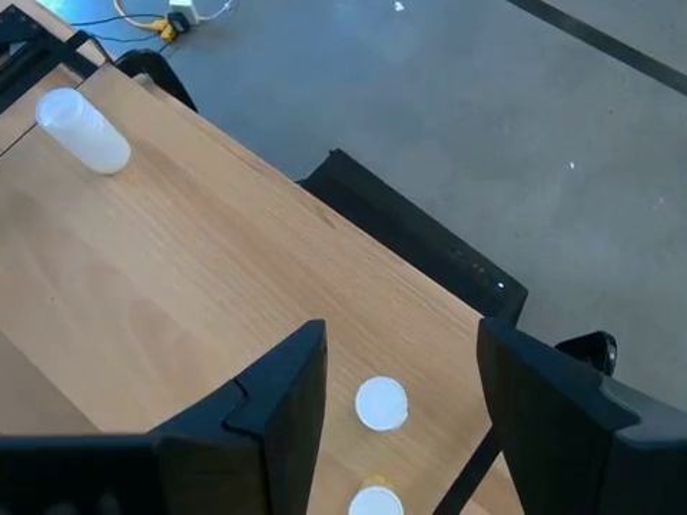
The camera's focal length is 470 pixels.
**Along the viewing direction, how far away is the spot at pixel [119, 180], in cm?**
34.7 centimeters.

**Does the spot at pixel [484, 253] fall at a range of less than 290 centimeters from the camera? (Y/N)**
Y.

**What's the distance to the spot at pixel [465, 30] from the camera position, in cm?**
157.1 centimeters.

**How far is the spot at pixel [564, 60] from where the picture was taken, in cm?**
150.7 centimeters.

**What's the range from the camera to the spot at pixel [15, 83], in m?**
0.560 meters.

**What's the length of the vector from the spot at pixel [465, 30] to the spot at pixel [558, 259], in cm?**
85.7 centimeters.

